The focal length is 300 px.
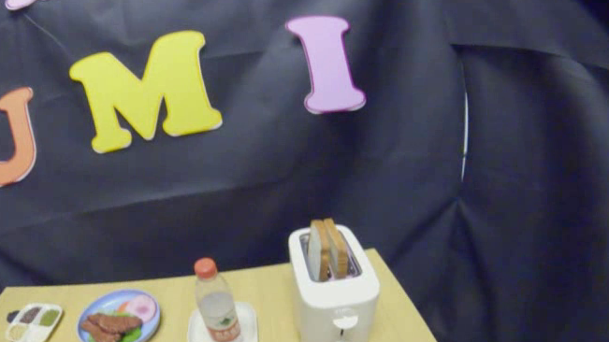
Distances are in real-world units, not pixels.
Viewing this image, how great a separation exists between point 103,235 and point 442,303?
107.6 cm

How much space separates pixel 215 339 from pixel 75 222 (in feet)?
1.797

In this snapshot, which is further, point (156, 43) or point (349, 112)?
point (349, 112)

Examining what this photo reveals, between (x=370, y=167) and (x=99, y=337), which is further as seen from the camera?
(x=370, y=167)

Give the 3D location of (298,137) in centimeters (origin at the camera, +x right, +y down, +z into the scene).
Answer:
(-1.1, -9.3, 73.3)

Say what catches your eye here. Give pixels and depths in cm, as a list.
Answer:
- white square coaster [246,330]: 47.6 cm
- white compartment dish [33,324]: 38.6 cm
- white toaster [334,293]: 38.1 cm

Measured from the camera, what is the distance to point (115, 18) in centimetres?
53.8

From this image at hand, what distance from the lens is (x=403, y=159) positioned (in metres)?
0.802

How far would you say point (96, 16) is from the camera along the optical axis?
519 mm

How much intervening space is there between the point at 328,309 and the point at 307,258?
0.469 feet

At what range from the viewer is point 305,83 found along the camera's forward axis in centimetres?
69.9

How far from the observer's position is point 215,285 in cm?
37.5

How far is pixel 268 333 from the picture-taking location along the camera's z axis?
0.478m

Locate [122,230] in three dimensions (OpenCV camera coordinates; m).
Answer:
(-0.474, 0.167, 0.671)

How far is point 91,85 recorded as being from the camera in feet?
1.860

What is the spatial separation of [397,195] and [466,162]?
0.250 m

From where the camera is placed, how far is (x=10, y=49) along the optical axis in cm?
44.8

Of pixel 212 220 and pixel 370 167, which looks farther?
pixel 370 167
